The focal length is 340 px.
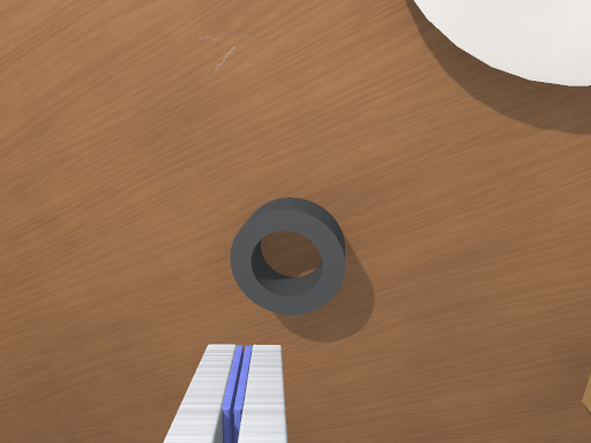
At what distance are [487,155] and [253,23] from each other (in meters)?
0.11

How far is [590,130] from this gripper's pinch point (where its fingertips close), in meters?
0.16

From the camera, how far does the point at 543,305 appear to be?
15.9 centimetres

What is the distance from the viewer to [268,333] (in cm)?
18.6

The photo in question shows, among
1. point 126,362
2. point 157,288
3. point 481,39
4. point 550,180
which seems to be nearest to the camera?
point 481,39

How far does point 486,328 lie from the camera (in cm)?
16.7

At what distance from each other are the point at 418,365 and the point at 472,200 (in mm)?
92

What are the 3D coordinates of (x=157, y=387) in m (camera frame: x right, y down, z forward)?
(-0.086, 0.103, 0.210)

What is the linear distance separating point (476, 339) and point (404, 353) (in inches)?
1.40

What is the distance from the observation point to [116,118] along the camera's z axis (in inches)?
6.22

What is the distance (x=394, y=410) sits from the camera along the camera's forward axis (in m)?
0.19

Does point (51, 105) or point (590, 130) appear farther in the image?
point (51, 105)

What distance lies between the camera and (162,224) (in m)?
0.17

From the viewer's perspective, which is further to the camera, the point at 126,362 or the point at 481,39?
the point at 126,362

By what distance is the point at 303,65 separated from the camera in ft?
0.46

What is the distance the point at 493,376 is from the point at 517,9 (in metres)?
0.17

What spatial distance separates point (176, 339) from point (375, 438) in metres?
0.13

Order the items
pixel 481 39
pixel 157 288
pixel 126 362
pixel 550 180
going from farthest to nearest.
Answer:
pixel 126 362
pixel 157 288
pixel 550 180
pixel 481 39

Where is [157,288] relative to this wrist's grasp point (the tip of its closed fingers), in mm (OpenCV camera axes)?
(-61, -5, 88)

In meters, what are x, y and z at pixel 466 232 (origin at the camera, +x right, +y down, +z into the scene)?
(0.077, 0.005, 0.153)

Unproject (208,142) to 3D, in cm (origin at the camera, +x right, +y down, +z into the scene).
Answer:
(-4.0, -3.6, 15.6)

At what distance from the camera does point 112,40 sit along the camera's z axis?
0.15 m

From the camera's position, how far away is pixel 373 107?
0.14 metres

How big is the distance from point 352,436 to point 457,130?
0.589 ft

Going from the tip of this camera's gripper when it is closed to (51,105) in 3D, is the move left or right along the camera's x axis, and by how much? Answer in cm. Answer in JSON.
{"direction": "left", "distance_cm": 10.1}

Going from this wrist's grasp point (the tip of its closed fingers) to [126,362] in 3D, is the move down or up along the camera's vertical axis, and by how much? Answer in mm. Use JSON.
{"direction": "down", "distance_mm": 44}

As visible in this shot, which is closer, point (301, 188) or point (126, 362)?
point (301, 188)
